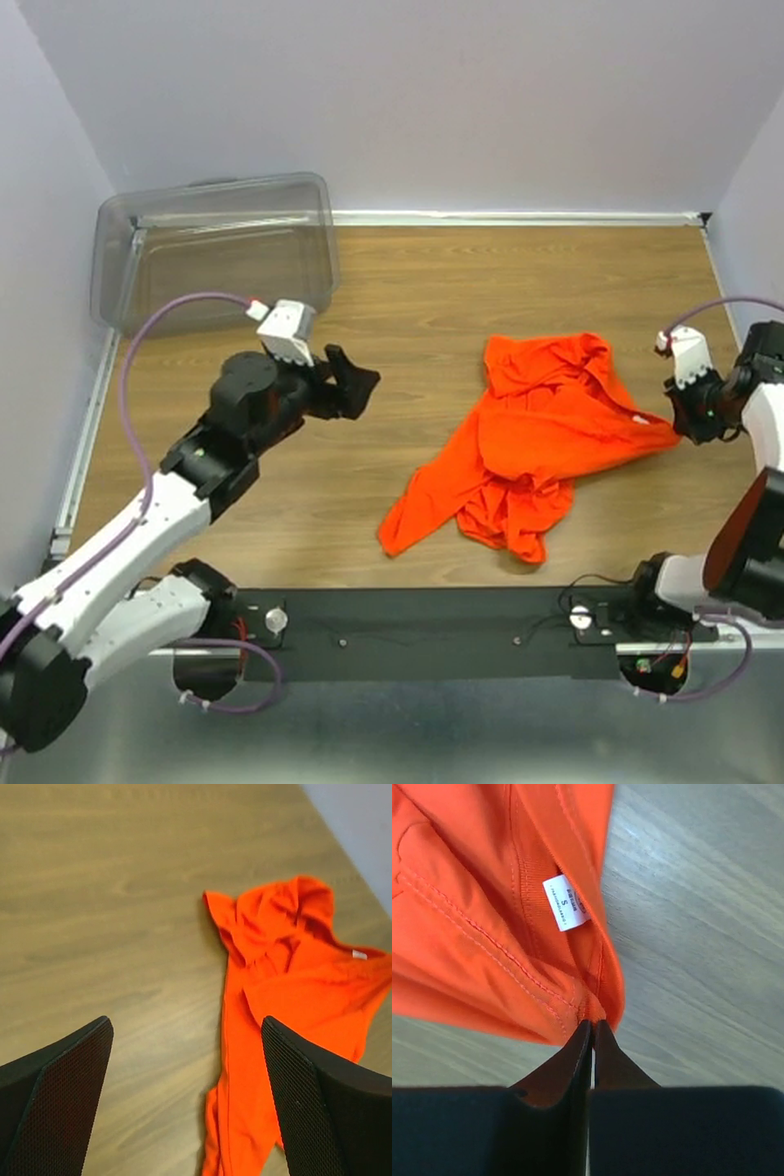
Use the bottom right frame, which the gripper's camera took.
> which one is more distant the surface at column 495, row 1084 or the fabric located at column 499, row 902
the surface at column 495, row 1084
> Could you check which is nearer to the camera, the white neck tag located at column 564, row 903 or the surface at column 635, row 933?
the white neck tag located at column 564, row 903
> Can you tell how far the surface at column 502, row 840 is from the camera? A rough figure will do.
0.18 m
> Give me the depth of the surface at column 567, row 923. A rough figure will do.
0.18 m
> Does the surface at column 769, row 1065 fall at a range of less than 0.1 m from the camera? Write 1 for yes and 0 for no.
0
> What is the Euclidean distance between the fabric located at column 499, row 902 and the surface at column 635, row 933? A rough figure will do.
0.08 m
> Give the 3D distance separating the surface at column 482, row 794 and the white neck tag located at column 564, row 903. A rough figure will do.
0.07 m
